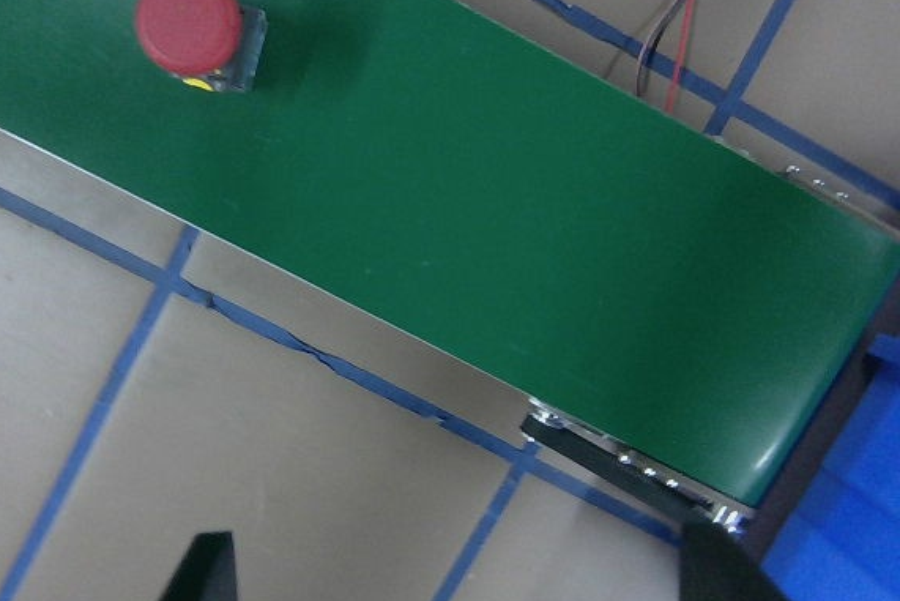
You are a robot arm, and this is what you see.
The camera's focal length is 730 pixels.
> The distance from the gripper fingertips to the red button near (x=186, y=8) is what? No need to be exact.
0.23 meters
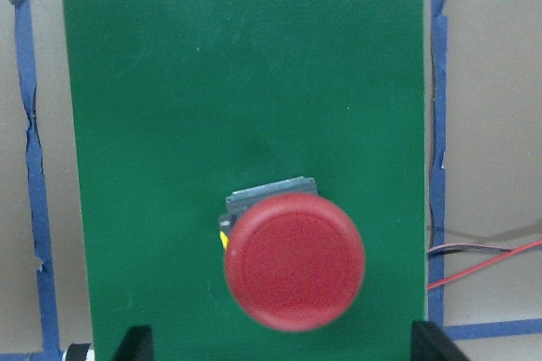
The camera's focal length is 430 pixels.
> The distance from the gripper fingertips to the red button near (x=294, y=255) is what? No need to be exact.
0.04 meters
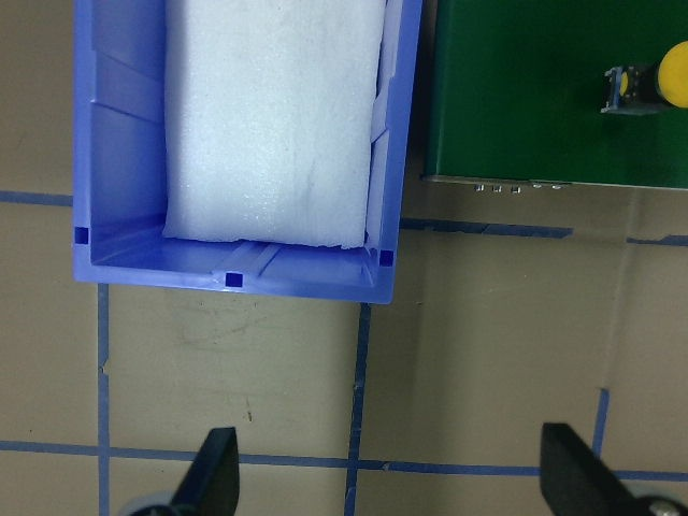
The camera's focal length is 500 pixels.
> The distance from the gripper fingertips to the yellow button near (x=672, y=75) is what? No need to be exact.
0.28 meters
